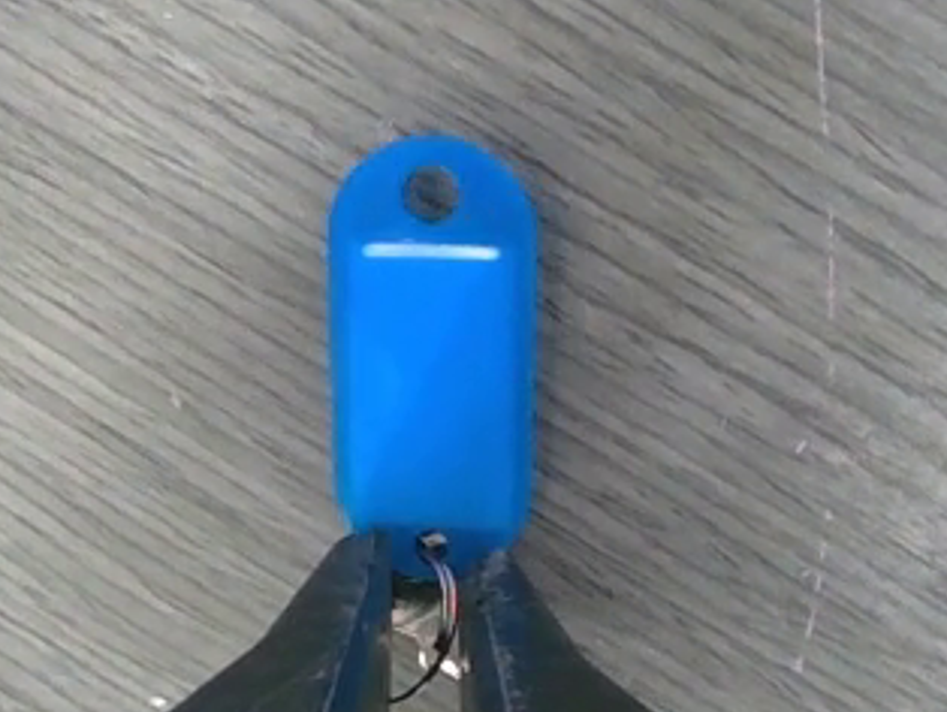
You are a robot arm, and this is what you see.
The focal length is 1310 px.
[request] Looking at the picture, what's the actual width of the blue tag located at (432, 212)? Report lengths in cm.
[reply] 2.1 centimetres.
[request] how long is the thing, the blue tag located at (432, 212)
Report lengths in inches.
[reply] 1.6 inches.
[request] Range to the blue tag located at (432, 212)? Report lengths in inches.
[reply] 5.2 inches.
